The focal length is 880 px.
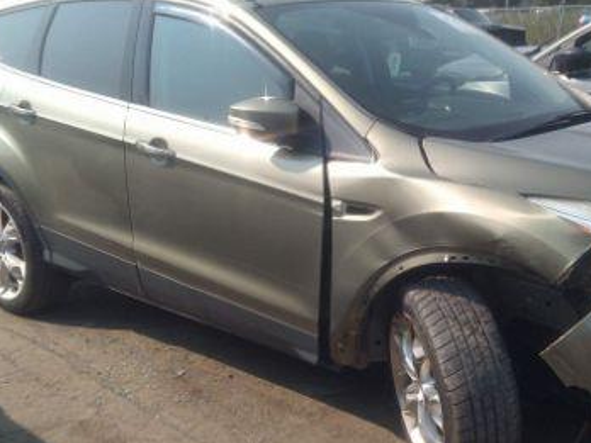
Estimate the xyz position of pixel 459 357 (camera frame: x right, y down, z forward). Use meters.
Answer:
(0.54, 0.45, 2.86)

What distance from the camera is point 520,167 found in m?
2.92

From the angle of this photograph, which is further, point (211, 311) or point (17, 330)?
point (17, 330)

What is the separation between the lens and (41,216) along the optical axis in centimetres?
470

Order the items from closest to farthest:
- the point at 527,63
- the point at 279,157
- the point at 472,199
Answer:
the point at 472,199 → the point at 279,157 → the point at 527,63

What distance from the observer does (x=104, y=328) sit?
490cm

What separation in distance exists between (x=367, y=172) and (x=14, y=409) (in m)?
1.97

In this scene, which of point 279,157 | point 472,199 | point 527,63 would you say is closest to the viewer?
point 472,199

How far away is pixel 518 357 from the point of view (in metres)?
3.14

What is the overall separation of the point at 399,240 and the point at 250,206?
745mm

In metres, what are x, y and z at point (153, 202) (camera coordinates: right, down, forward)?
(-0.62, -0.08, 4.00)

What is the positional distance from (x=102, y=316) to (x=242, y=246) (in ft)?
5.62

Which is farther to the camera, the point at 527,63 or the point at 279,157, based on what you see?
the point at 527,63

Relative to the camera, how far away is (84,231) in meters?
4.45

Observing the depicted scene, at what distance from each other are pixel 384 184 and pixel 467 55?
46.5 inches

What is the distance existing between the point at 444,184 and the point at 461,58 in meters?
1.17

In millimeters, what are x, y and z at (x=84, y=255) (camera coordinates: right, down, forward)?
(-1041, 171, 4513)

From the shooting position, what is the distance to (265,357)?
14.4 feet

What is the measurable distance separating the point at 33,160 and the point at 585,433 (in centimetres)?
309

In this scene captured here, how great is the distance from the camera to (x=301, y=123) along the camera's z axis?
340 centimetres

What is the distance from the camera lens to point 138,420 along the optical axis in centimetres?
386

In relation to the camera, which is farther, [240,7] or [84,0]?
[84,0]

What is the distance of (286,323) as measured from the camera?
3.56 metres
